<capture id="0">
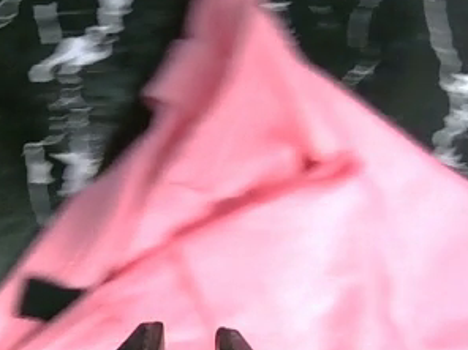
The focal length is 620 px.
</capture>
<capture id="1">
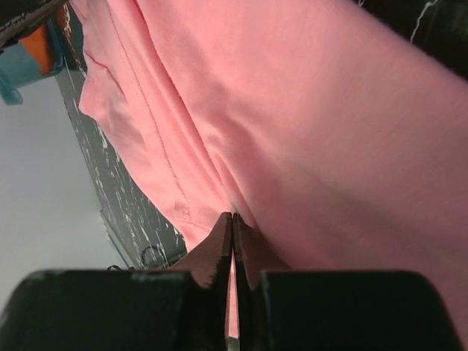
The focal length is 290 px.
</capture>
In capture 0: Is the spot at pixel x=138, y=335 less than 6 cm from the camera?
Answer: no
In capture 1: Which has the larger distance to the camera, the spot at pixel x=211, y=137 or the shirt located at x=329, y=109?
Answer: spot at pixel x=211, y=137
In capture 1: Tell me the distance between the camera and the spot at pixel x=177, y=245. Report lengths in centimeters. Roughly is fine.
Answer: 29
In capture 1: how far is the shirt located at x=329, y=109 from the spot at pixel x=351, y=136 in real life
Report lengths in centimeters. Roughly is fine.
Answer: 1
